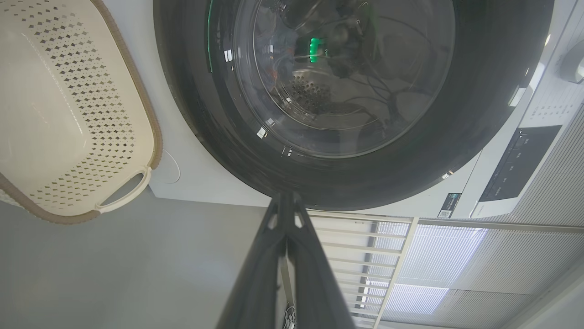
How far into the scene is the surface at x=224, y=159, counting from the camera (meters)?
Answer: 0.390
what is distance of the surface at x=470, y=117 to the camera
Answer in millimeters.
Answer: 284
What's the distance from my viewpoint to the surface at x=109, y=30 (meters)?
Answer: 0.323
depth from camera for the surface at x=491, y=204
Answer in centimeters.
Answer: 42.7
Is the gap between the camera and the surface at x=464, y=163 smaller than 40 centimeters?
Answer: yes
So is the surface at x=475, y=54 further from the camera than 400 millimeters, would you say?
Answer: no
